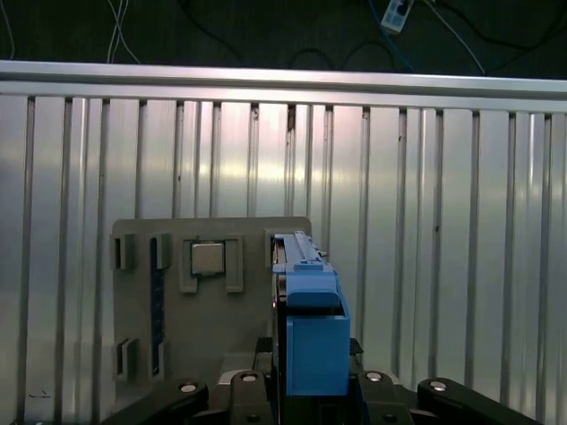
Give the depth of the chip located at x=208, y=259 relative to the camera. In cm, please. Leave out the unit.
36.0
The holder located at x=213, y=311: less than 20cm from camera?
no
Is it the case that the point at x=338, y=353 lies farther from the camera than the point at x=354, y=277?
no
